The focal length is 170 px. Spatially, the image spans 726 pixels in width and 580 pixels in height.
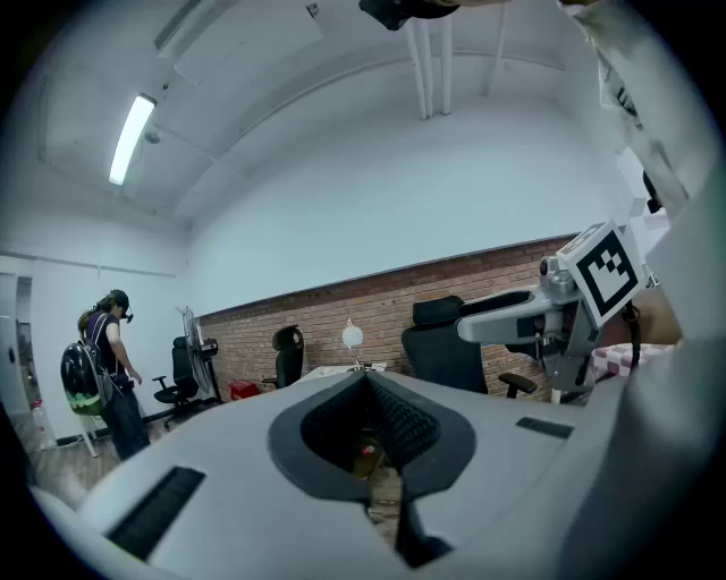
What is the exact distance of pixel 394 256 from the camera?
1.154 meters

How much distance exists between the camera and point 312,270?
1335 millimetres

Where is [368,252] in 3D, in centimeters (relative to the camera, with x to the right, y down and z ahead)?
(1.8, -26.6, 120.8)

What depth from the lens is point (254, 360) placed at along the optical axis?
1676 mm

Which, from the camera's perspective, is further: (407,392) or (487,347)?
(487,347)

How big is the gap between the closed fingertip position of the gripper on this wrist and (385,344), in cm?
123.7

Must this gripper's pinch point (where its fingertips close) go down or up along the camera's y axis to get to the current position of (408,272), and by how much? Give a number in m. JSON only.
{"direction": "up", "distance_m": 0.179}

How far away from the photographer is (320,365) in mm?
1427

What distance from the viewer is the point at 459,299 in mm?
1011

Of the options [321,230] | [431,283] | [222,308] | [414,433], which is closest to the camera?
[414,433]

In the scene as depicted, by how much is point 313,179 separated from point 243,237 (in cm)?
101.8

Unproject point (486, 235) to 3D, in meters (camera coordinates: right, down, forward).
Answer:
(0.809, -0.364, 0.984)

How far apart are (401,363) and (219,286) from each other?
7.286 ft

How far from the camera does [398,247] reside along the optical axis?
3.767ft

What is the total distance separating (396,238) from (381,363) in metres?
0.936

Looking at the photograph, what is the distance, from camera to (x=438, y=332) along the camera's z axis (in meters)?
1.002

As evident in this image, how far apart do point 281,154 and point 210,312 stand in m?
2.163

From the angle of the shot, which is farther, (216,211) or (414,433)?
(216,211)

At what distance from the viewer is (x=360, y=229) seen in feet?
4.043

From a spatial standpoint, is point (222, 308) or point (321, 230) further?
point (222, 308)

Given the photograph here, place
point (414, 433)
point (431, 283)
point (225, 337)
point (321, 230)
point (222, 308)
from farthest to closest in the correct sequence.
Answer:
point (225, 337)
point (222, 308)
point (321, 230)
point (431, 283)
point (414, 433)

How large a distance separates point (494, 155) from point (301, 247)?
1767mm

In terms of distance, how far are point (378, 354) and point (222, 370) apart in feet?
7.598

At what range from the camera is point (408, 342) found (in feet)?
3.340

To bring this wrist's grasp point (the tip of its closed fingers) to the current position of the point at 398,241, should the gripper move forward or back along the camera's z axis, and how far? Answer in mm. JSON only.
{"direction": "forward", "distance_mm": 1040}

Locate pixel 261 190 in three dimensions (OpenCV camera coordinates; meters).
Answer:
(-1.169, -1.108, 1.596)

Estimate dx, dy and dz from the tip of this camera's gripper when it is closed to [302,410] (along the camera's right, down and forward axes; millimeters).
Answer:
(-35, -2, -49)
